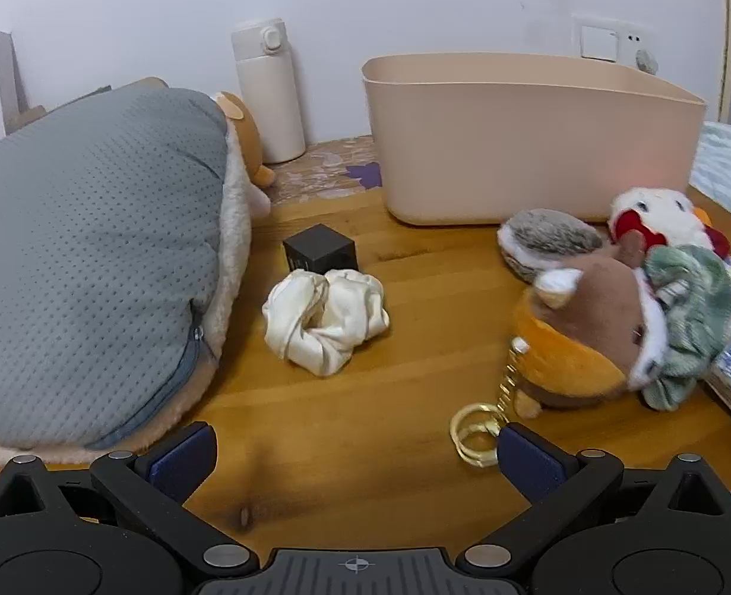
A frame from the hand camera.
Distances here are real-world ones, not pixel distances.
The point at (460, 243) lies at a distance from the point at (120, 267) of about 9.3 inches.
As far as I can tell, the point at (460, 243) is 12.9 inches from the camera.
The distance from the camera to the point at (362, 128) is 22.7 inches.
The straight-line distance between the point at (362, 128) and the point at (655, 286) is 18.6 inches.
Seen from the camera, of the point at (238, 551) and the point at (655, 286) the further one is the point at (655, 286).
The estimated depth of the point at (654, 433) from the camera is 7.1 inches.
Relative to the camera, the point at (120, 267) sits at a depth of 7.5 inches.
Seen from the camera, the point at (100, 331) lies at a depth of 7.0 inches.
